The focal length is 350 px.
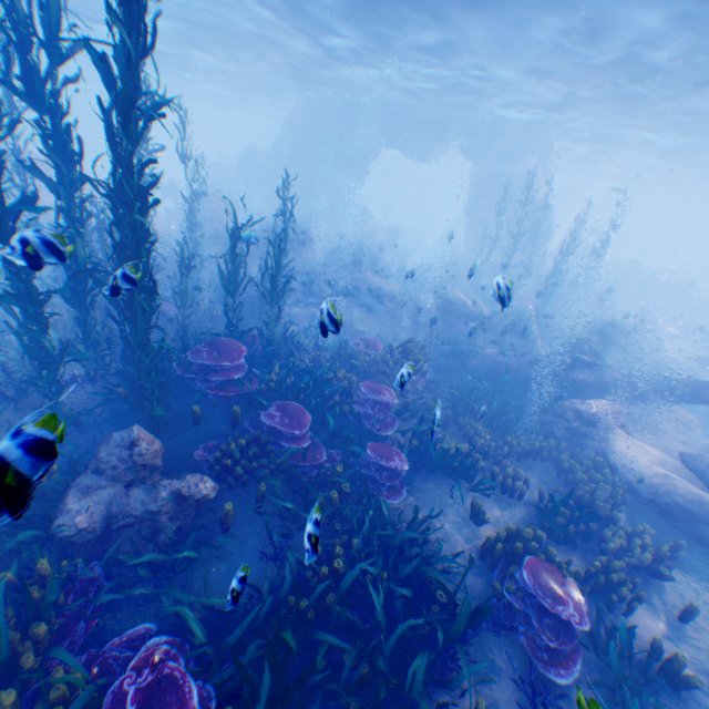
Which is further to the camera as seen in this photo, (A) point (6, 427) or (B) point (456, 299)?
(B) point (456, 299)

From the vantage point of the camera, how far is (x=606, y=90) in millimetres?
18562

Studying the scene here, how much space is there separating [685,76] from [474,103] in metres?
12.2

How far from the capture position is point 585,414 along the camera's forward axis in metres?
9.98

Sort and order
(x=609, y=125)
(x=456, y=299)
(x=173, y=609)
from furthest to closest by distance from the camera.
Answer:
(x=609, y=125) > (x=456, y=299) > (x=173, y=609)

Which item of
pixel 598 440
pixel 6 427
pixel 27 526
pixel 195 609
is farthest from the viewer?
pixel 598 440

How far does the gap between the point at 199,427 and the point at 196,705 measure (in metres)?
4.94

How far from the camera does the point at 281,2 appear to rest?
15.5m

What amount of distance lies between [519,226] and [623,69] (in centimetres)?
745

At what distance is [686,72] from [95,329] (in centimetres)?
2430

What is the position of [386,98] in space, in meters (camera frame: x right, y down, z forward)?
(2.44, -19.78, 27.34)

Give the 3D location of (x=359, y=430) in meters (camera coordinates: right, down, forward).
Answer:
(0.12, 1.84, 8.58)

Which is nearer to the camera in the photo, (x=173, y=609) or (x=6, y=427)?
(x=173, y=609)

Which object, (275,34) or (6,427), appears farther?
(275,34)

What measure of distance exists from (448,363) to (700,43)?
1486 cm

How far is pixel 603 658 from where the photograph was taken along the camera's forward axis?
17.2ft

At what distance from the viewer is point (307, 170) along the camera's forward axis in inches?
1325

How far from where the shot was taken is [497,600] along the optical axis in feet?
19.1

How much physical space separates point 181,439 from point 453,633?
596 centimetres

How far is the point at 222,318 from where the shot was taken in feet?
46.7

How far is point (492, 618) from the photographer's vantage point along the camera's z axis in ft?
18.5

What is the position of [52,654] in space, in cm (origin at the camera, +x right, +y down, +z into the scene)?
(-334, 332, 392)

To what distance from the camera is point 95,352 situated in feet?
26.5
